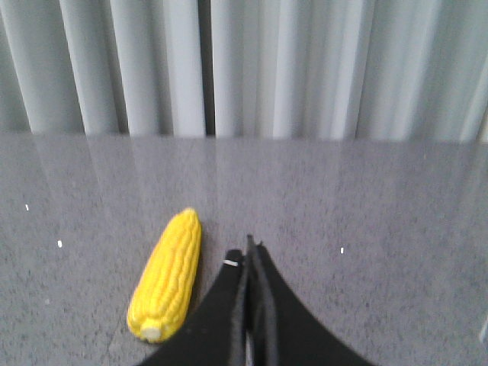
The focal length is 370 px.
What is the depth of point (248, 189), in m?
0.57
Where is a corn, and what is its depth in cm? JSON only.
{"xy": [158, 308], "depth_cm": 31.6}
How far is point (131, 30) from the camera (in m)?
0.67
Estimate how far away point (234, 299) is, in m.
0.08
